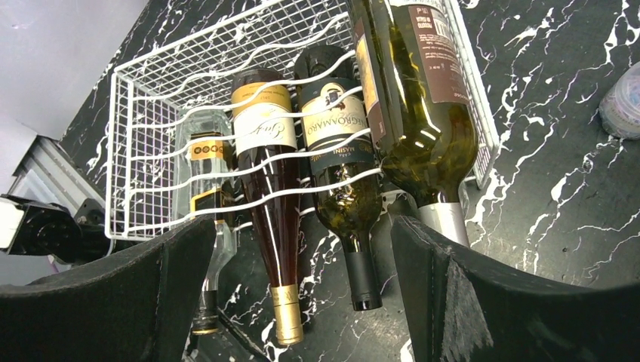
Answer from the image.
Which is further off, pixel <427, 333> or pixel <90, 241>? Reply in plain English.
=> I'd go with pixel <90, 241>.
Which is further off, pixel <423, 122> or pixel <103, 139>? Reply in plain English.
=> I'd go with pixel <103, 139>.
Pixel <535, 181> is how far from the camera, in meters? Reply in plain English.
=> Its depth is about 0.339 m.
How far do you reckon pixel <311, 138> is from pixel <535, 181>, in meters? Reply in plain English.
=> 0.240 m
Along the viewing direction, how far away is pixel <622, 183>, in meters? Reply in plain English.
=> 0.313 m.
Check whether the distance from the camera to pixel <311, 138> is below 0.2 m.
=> no
